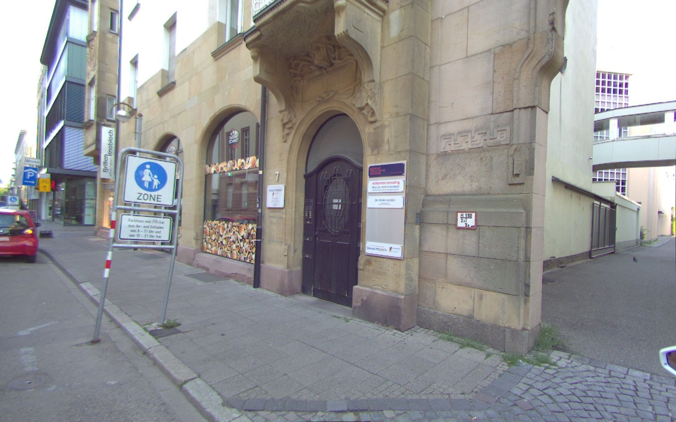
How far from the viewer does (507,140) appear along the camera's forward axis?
385 cm

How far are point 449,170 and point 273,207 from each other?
335 cm

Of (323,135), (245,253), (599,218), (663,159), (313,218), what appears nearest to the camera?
(313,218)

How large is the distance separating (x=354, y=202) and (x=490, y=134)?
218 cm

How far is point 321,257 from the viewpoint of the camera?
19.2ft

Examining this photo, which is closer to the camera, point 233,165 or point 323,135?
point 323,135

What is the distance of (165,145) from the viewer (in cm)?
1227

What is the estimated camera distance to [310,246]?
243 inches

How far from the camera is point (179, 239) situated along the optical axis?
9.59 m

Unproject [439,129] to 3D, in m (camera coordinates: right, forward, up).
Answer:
(1.28, 4.48, 1.04)

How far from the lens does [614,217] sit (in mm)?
18456

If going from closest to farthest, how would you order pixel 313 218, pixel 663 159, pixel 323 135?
1. pixel 313 218
2. pixel 323 135
3. pixel 663 159

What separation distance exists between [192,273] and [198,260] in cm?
76

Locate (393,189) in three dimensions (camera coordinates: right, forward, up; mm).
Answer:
(669, 4413, 294)

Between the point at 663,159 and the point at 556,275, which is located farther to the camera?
the point at 663,159

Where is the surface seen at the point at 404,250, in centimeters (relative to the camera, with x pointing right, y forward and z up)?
(80, 437, -45)

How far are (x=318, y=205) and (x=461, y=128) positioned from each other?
8.79 ft

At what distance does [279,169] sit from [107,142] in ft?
42.5

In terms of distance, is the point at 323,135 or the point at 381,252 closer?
the point at 381,252

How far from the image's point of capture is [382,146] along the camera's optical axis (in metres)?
4.59

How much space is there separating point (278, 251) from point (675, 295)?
7.16m

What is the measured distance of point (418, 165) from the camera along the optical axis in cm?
452

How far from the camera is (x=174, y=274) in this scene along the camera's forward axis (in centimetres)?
775
